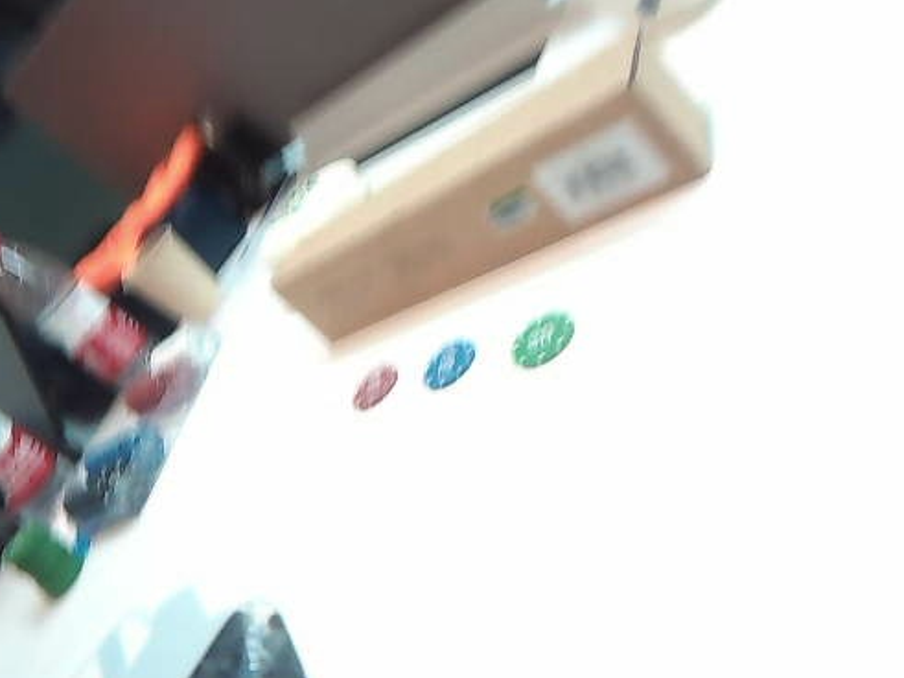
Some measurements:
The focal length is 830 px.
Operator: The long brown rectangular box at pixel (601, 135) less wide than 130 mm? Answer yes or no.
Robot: Yes
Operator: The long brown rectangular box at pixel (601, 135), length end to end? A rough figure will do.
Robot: ~286 mm
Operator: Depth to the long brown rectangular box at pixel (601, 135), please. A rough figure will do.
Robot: ~427 mm
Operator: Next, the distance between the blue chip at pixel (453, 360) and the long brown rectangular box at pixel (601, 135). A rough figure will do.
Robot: ~145 mm
